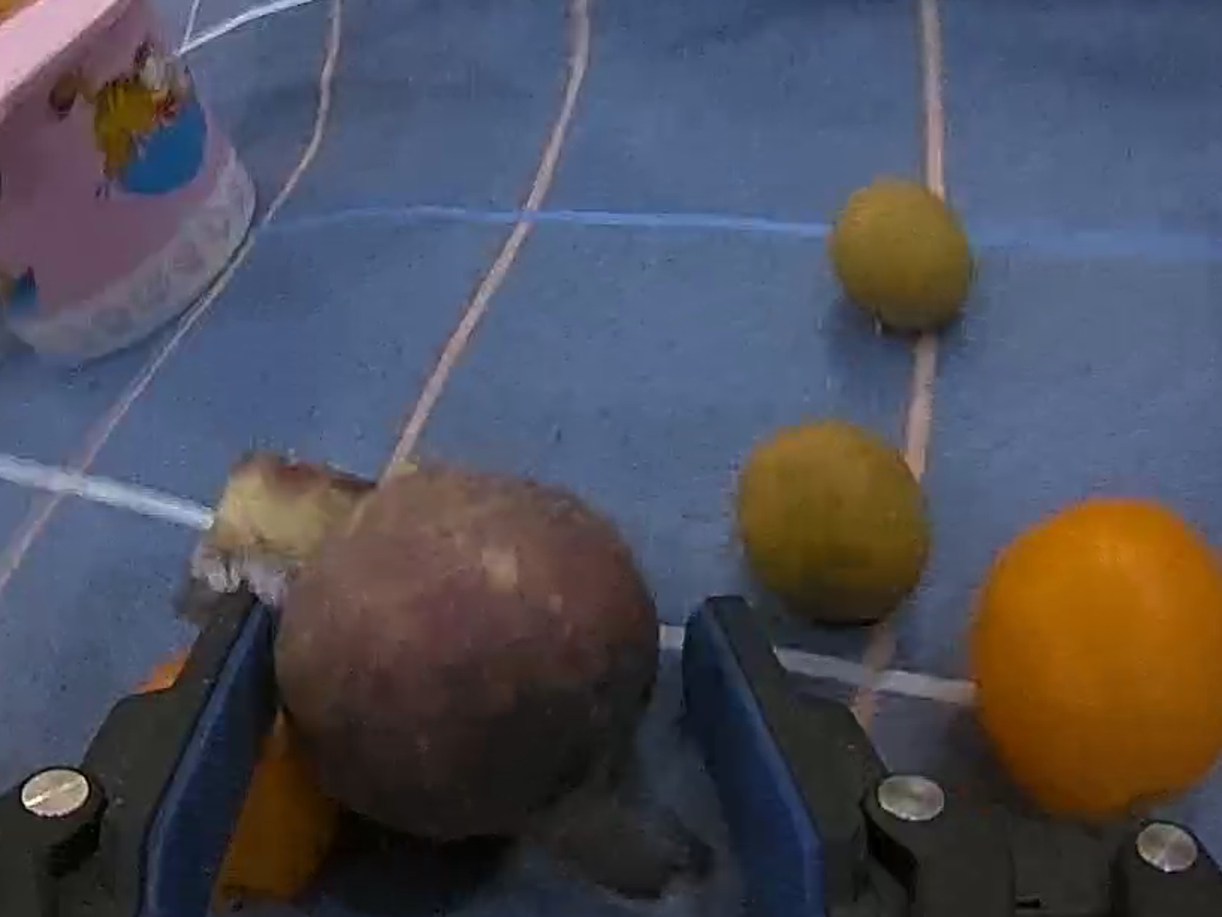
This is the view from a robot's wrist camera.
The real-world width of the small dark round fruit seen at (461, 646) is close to 4.2 cm.
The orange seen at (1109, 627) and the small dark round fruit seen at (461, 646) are 7.1 cm apart.
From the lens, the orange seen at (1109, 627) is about 8.0 cm away.
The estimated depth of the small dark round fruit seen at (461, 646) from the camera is 8.9 cm.
